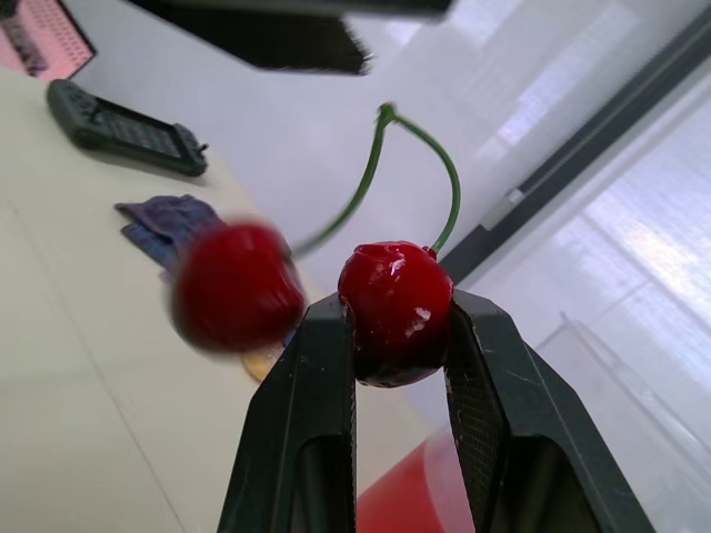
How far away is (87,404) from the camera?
0.29 m

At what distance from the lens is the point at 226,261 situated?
0.09 metres

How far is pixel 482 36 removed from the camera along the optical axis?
2.542 feet

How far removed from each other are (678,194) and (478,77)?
14.81 inches

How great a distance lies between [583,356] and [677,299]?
51.5 centimetres

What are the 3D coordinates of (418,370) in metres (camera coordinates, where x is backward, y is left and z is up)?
(-0.088, -0.013, -0.021)

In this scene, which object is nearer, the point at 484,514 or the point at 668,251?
the point at 484,514

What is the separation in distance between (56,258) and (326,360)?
1.257ft

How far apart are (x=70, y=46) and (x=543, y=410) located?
38.88 inches

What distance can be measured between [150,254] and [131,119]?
0.796 feet

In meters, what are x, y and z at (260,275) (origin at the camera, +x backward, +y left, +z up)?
(-0.093, 0.020, -0.002)

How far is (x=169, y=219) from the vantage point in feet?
1.62

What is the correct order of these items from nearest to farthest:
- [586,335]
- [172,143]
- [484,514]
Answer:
[484,514], [586,335], [172,143]

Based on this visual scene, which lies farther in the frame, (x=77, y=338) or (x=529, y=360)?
(x=77, y=338)

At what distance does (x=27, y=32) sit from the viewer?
801mm

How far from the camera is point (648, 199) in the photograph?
0.67 meters

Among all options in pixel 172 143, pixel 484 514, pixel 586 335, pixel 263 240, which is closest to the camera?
pixel 484 514

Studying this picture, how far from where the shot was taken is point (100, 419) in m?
0.29

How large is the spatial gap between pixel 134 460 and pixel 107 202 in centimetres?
28.9

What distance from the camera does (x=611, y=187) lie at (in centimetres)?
68.8

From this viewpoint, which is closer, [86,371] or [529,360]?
[529,360]

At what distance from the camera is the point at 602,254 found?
689 mm

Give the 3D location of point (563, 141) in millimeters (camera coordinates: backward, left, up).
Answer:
(-728, -350, 213)
